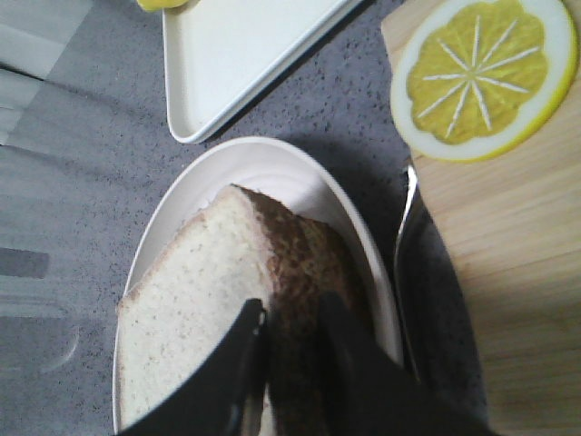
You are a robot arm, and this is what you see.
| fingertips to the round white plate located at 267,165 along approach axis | 0.111 metres |
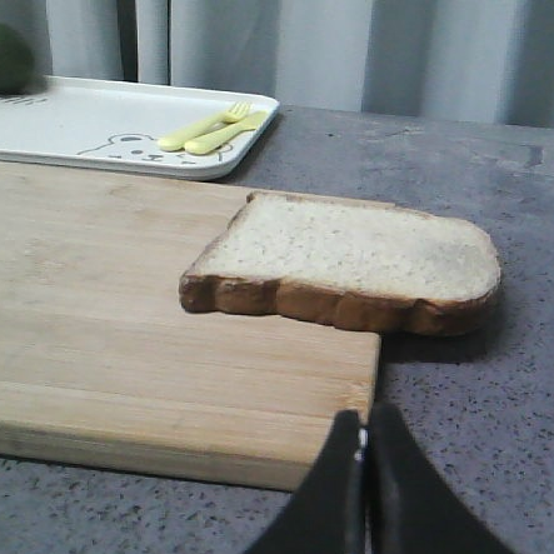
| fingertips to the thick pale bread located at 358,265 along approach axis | 0.171 metres |
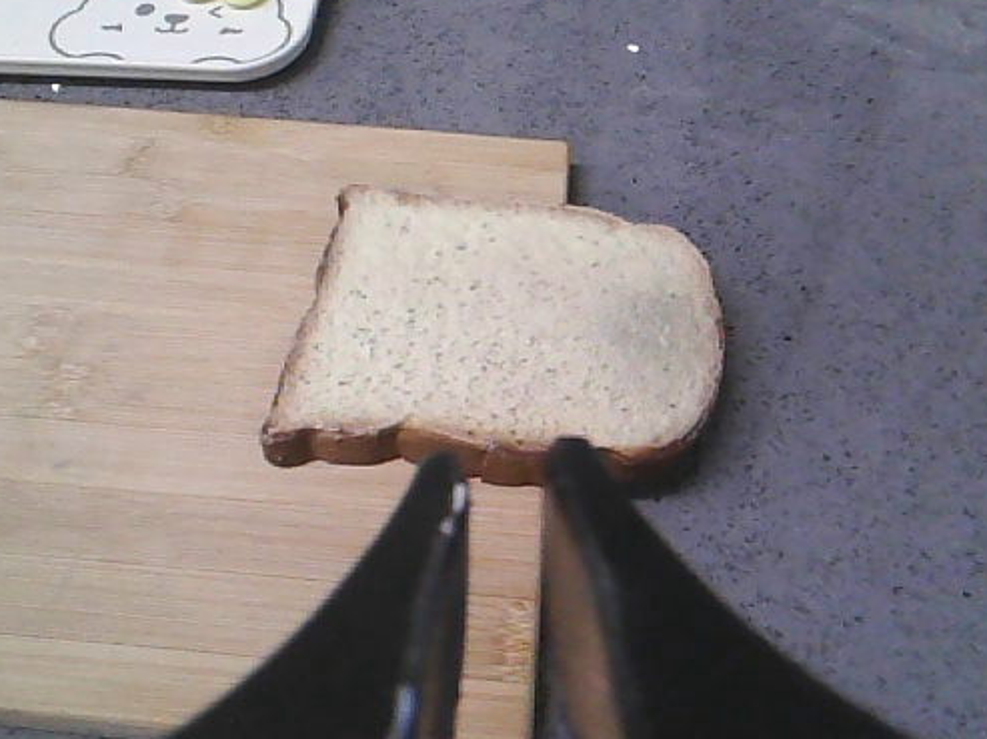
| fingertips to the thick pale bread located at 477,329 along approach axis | 0.195 metres |
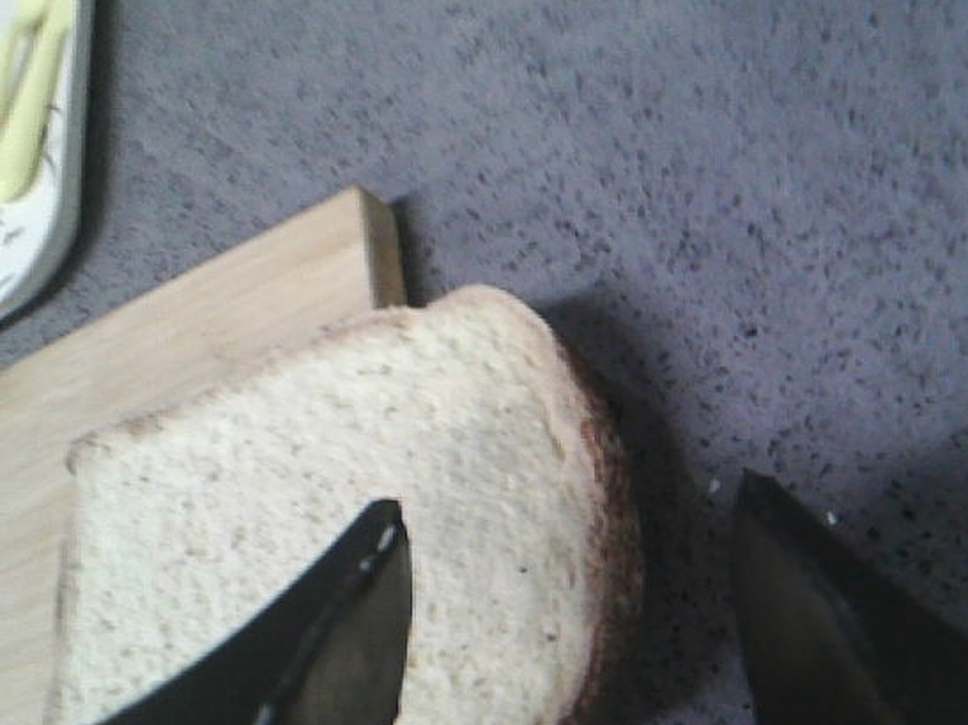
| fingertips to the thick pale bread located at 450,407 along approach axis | 0.066 metres |
